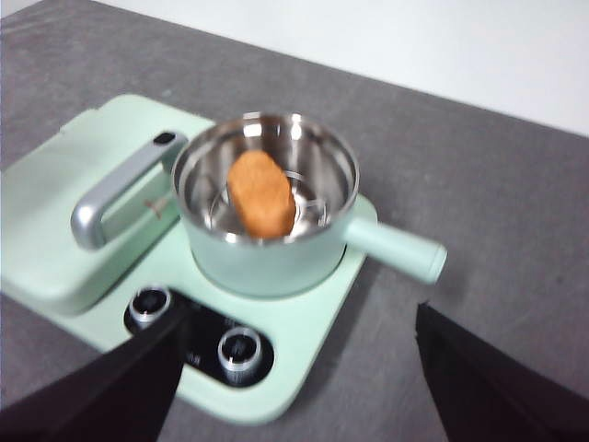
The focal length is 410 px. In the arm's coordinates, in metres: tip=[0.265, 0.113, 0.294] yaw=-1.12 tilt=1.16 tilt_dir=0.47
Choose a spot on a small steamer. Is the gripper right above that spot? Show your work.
Small steamer: pixel (267, 240)
Where the gripper would land: below the image
Error right in the image ≈ -0.030 m
Error up in the image ≈ 0.140 m
Image right, in the arm's axes = (cos(yaw), sin(yaw)) = (cos(-1.12), sin(-1.12)) = (0.436, -0.900)
Image up, in the arm's axes = (-sin(yaw), cos(yaw)) = (0.900, 0.436)
Move = error right × image right + error up × image up = -0.030 × (0.436, -0.900) + 0.140 × (0.900, 0.436) = (0.113, 0.088) m
Target = tip + move = (0.265, 0.113) + (0.113, 0.088) = (0.378, 0.201) m
Length of the move = √(0.113² + 0.088²) = 0.143 m
Lined up (within 0.02 m)? 0.143 ≥ 0.02, so no
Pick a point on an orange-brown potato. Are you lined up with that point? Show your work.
Orange-brown potato: pixel (261, 193)
Where the gripper would land: below the image
Error right in the image ≈ -0.038 m
Error up in the image ≈ 0.188 m
Image right, in the arm's axes = (cos(yaw), sin(yaw)) = (cos(-1.12), sin(-1.12)) = (0.436, -0.900)
Image up, in the arm's axes = (-sin(yaw), cos(yaw)) = (0.900, 0.436)
Move = error right × image right + error up × image up = -0.038 × (0.436, -0.900) + 0.188 × (0.900, 0.436) = (0.153, 0.116) m
Target = tip + move = (0.265, 0.113) + (0.153, 0.116) = (0.418, 0.229) m
Length of the move = √(0.153² + 0.116²) = 0.192 m
Lined up (within 0.02 m)? 0.192 ≥ 0.02, so no
